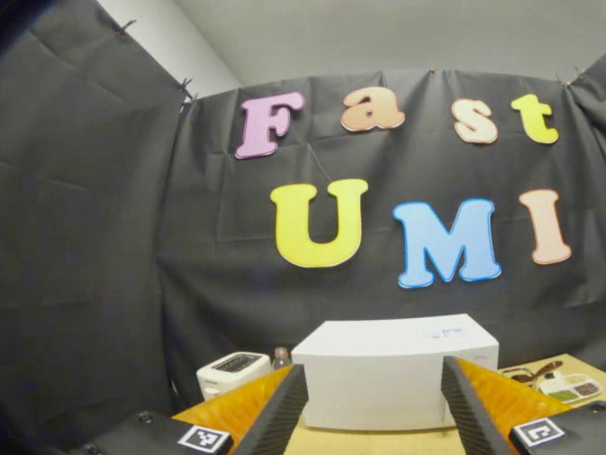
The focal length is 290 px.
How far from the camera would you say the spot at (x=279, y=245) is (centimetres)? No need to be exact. 100 centimetres
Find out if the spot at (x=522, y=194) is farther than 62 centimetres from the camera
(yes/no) yes
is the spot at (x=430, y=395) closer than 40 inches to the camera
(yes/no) yes
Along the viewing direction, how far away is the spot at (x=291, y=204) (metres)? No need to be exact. 1.03 metres
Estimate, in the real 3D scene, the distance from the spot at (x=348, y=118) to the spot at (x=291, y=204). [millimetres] 465 millimetres
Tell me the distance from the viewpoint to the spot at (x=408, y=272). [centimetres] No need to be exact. 90 centimetres
